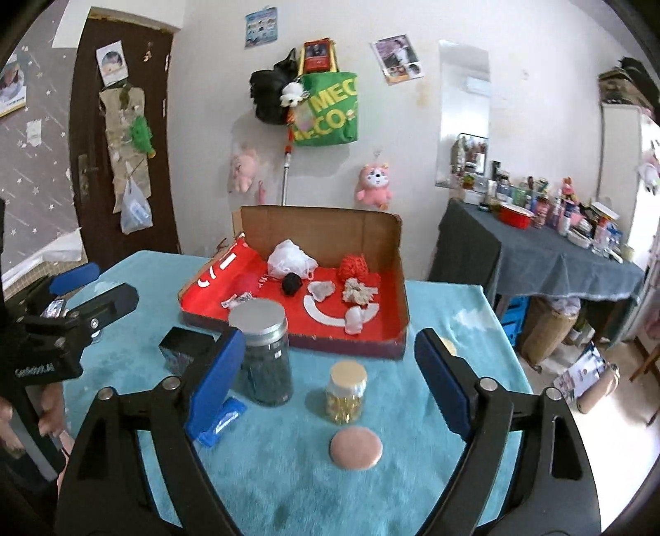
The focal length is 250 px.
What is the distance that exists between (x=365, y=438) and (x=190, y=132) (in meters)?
1.821

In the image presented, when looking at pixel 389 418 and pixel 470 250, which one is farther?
pixel 470 250

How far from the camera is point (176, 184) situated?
60.71 inches

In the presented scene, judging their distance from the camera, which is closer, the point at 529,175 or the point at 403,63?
the point at 403,63

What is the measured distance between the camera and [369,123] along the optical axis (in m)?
1.187

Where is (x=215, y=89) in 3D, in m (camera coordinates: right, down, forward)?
(-0.702, -1.084, 1.207)

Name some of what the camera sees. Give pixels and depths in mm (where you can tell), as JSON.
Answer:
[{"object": "pink round puff", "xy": [356, 447], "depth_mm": 208}, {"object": "red-lined cardboard box", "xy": [396, 264]}, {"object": "small yellow-filled jar", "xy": [345, 394], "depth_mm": 221}, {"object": "dark jar", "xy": [264, 355], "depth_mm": 227}]

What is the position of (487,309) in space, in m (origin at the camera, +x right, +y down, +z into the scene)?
(0.316, 0.092, 0.426)

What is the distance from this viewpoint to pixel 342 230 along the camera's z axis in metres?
0.538

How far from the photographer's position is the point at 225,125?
1.307 metres

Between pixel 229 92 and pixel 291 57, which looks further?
pixel 229 92

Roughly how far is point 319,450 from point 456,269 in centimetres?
104.7

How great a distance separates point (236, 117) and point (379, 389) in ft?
5.093

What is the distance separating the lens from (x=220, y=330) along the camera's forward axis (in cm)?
36.8

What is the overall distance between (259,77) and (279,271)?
1.025 m

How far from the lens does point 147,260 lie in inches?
23.99

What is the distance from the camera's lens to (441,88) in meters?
1.014

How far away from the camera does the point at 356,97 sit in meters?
1.009
